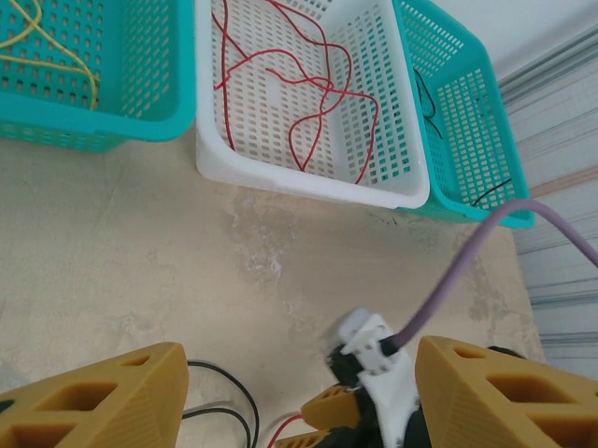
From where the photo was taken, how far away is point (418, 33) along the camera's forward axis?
592 millimetres

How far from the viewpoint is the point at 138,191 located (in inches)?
12.59

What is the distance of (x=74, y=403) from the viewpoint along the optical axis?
72 mm

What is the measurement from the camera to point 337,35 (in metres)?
0.518

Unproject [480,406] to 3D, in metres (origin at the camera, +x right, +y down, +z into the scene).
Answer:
(0.032, 0.032, 0.063)

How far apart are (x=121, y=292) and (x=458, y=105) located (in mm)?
628

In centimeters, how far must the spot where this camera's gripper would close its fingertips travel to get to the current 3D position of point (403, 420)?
17.5

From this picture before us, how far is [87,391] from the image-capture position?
7.3cm

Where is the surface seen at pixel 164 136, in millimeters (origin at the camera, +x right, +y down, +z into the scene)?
(-84, -55, 234)

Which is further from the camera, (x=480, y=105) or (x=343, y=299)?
(x=480, y=105)

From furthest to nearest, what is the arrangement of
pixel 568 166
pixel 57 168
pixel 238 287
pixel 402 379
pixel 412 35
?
1. pixel 568 166
2. pixel 412 35
3. pixel 238 287
4. pixel 57 168
5. pixel 402 379

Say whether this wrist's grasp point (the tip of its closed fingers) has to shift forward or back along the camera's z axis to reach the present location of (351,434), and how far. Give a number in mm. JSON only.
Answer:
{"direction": "forward", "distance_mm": 137}

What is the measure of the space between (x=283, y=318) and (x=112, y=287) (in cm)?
16.3

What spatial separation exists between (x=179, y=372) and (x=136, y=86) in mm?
279

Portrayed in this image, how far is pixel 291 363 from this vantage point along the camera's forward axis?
0.358 m

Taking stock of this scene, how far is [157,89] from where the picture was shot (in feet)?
0.895

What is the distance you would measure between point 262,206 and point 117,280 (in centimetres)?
16.1

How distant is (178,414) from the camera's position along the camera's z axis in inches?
3.53

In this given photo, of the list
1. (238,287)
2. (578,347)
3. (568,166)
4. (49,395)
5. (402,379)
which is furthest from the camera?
(568,166)

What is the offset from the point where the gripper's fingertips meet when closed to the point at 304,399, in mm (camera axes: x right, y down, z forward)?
(8, 139, 261)

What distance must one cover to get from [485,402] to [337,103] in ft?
1.467

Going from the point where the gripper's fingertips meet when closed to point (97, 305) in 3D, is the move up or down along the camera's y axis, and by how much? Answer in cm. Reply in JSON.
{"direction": "down", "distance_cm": 3.0}

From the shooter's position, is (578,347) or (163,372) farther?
(578,347)

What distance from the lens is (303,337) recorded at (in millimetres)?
375

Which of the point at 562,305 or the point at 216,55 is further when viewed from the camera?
the point at 562,305

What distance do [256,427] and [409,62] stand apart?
444mm

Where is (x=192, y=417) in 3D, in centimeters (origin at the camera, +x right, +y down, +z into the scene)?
(-8.3, 15.9, 29.2)
